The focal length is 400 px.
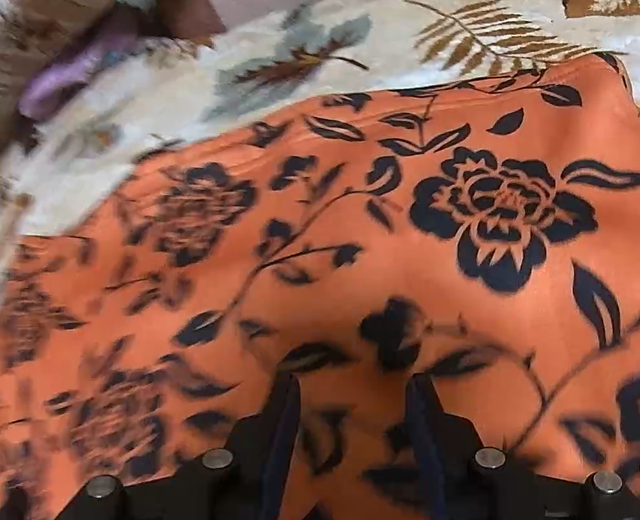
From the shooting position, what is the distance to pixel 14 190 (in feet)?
1.515

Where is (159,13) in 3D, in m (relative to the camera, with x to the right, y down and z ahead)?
(-0.234, -0.351, 0.456)

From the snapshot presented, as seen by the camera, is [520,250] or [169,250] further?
[169,250]

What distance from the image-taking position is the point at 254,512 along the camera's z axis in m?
0.062

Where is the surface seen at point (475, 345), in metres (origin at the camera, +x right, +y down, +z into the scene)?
(0.052, 0.029, 0.125)

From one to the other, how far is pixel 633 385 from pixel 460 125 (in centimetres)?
14.6

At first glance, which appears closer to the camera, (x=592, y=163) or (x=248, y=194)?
(x=592, y=163)

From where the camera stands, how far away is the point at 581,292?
0.395 feet

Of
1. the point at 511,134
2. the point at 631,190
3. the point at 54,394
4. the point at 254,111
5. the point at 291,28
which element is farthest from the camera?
the point at 291,28

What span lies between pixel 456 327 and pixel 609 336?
0.057m

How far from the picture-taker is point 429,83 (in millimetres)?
243

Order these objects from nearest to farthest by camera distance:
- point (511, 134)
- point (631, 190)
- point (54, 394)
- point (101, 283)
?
point (631, 190) → point (511, 134) → point (54, 394) → point (101, 283)

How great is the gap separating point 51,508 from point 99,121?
0.434 m

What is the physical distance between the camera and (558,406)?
0.350ft

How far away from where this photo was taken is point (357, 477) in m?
0.114

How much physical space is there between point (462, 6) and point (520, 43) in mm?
88

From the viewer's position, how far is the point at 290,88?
0.301 m

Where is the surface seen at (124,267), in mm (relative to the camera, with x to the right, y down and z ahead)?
(-125, 3, 232)

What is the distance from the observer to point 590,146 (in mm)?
150

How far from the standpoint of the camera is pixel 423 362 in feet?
0.421

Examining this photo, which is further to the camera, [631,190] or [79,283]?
[79,283]

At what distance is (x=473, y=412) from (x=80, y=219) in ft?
1.179

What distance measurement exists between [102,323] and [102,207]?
0.121m
